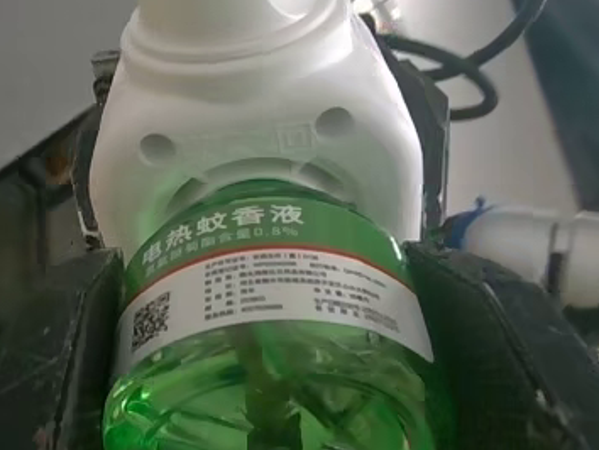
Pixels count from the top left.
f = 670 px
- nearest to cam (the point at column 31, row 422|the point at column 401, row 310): point at column 31, row 422
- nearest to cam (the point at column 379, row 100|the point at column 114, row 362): point at column 114, row 362
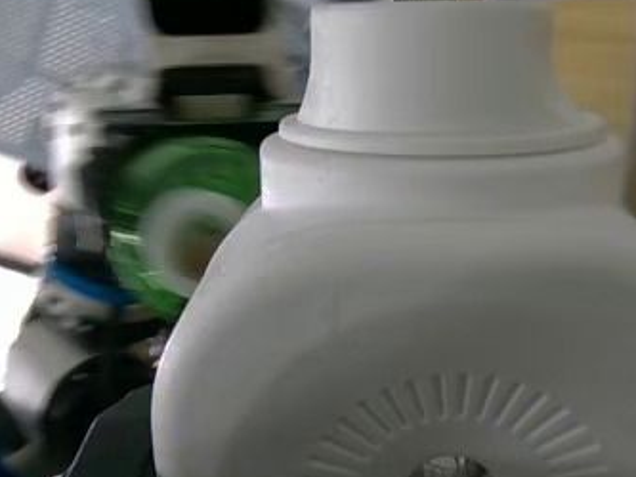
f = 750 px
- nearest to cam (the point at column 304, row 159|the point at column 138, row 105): point at column 304, row 159
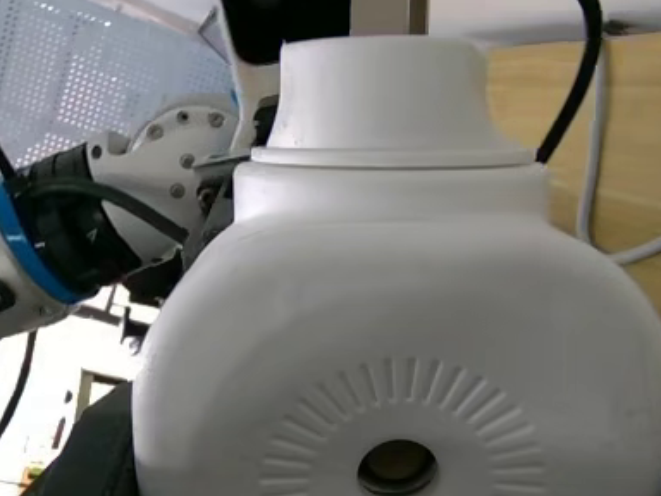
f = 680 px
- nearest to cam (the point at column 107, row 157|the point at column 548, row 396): point at column 548, row 396
